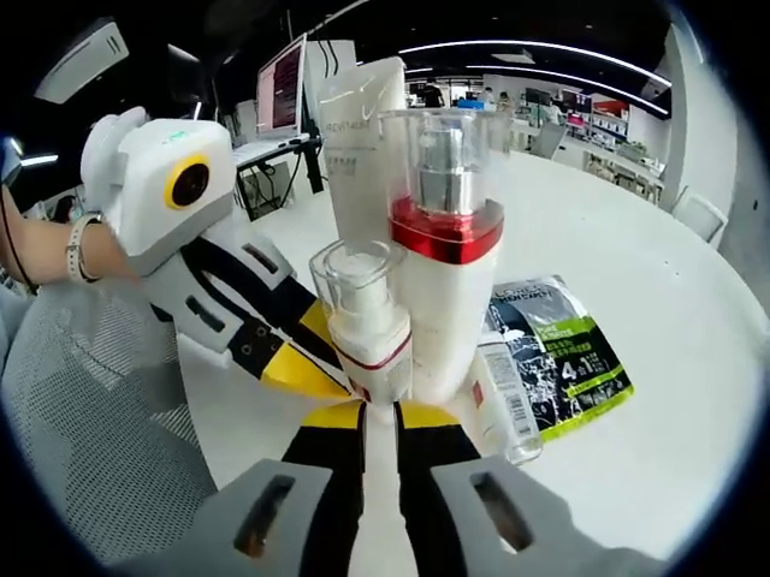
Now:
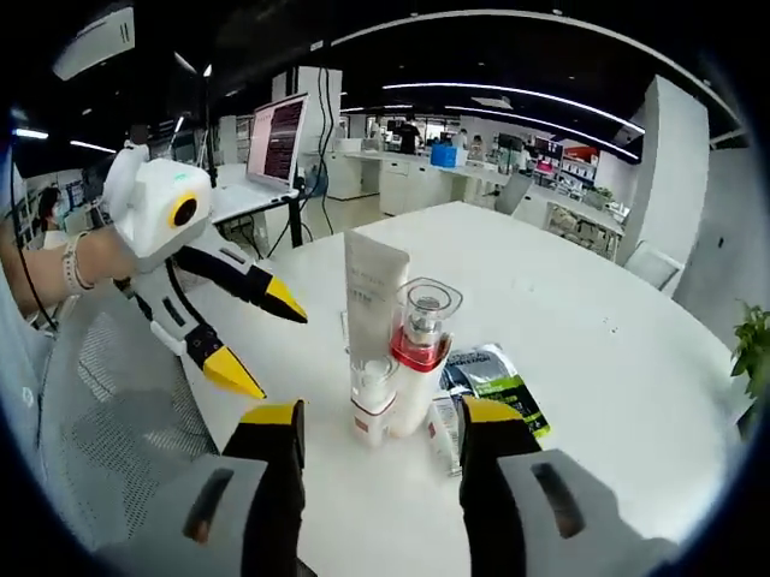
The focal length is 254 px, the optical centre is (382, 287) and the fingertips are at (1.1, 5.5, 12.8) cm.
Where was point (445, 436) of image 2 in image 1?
[498, 404]
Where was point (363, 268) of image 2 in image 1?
[342, 117]
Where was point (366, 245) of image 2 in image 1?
[341, 80]
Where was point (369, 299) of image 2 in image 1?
[354, 161]
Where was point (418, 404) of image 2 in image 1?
[456, 335]
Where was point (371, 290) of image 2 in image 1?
[354, 144]
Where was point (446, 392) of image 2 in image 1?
[498, 335]
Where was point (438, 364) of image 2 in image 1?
[484, 255]
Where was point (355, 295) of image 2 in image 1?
[337, 164]
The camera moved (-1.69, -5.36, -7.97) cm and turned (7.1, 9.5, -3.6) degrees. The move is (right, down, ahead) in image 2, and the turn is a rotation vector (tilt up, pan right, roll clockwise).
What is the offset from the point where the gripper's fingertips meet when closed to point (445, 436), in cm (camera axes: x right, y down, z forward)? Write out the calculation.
Same point in image 1: (498, 404)
Lens distortion: too large to triangulate
Depth by eye ≈ 20.4 cm
Right of the camera ≈ 5.9 cm
Down from the camera ≈ 14.0 cm
Offset = (right, down, depth) - fingertips = (5.9, 14.0, 20.4) - (1.1, 5.5, 12.8) = (4.8, 8.5, 7.6) cm
If I closed now, would that point be between the fingertips? no
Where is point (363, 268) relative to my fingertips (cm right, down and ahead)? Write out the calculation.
Same point in image 1: (342, 117)
Lens distortion: too large to triangulate
Depth by eye ≈ 18.0 cm
Right of the camera = (x - centre x) · depth / focal length = (363 - 382) · 18.0 / 254 = -1.3 cm
Down from the camera = (y - centre y) · depth / focal length = (268 - 287) · 18.0 / 254 = -1.3 cm
Offset = (right, down, depth) - fingertips = (-1.3, -1.3, 18.0) - (1.1, 5.5, 12.8) = (-2.4, -6.8, 5.2) cm
If I closed now, would that point be between the fingertips? no
